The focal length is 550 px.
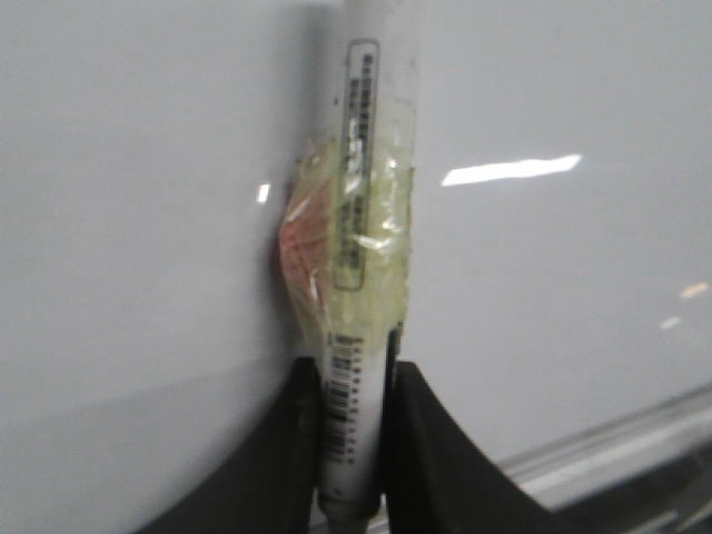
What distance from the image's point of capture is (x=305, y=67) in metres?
0.13

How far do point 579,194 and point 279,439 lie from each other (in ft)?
0.39

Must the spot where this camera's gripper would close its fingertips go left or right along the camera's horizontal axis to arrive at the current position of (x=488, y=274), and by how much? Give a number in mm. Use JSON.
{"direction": "right", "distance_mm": 37}

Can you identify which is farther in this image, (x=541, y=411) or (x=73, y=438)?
(x=541, y=411)

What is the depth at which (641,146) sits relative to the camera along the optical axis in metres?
0.17

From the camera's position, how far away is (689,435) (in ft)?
0.60

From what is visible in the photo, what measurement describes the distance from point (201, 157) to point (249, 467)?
70mm

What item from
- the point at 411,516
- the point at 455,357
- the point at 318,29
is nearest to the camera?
the point at 411,516

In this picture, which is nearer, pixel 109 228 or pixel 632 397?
pixel 109 228

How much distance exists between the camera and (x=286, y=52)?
0.408 feet

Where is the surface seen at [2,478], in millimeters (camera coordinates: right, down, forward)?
(-72, 48, 112)

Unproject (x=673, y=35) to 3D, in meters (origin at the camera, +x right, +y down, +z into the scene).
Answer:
(0.096, -0.064, 0.168)

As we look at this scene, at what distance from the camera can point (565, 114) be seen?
15.6 centimetres

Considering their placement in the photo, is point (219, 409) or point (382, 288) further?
point (219, 409)

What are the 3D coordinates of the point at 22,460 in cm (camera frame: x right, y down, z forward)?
(-6.8, 4.4, 11.3)

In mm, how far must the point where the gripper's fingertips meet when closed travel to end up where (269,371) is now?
26

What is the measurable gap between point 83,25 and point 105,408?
0.08m

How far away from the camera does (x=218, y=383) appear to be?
12.7 centimetres

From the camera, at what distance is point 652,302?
17.8 centimetres

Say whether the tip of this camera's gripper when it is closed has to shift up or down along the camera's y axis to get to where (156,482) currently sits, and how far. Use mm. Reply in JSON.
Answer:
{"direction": "down", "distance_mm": 20}

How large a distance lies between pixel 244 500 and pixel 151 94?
0.08 meters

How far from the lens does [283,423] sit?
8.6 centimetres

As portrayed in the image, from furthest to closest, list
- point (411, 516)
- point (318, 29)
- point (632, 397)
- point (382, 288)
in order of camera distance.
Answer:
point (632, 397)
point (318, 29)
point (382, 288)
point (411, 516)

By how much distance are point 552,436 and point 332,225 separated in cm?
10.7

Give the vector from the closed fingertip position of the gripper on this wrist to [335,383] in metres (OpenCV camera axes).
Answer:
(-0.004, -0.007, -0.012)

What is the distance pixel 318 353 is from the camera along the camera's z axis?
0.11m

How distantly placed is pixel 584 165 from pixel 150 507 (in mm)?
144
